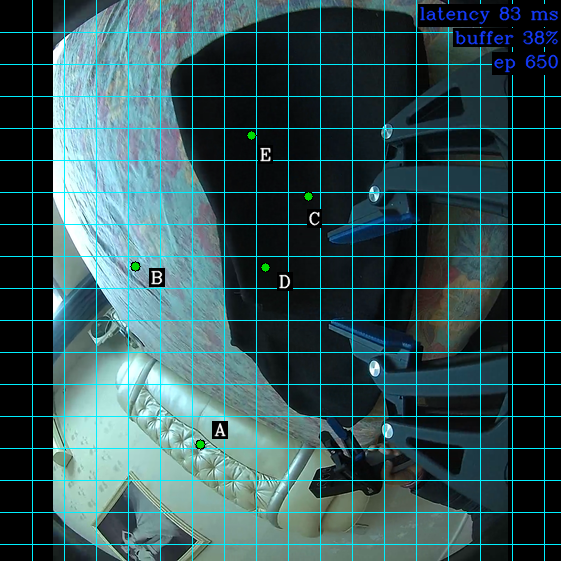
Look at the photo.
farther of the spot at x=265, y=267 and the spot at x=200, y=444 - The spot at x=200, y=444.
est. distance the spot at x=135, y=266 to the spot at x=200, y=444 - 1184 millimetres.
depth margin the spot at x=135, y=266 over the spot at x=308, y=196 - 304 millimetres.
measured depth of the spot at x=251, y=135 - 121 millimetres.
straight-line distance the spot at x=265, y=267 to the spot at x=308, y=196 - 71 millimetres.
